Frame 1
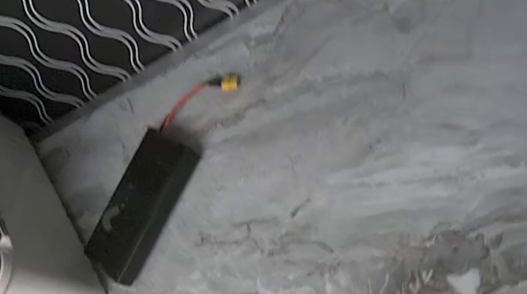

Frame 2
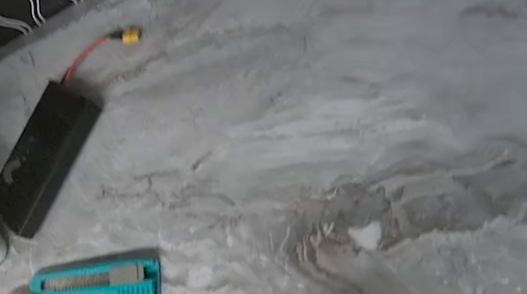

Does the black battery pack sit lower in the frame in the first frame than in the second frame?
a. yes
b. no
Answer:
a
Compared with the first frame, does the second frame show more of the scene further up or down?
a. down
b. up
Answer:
a
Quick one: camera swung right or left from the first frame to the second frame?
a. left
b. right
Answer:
b
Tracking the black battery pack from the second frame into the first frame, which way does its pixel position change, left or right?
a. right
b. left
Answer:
a
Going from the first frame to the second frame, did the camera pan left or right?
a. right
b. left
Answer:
a
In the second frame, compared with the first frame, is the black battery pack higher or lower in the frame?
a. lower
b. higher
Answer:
b
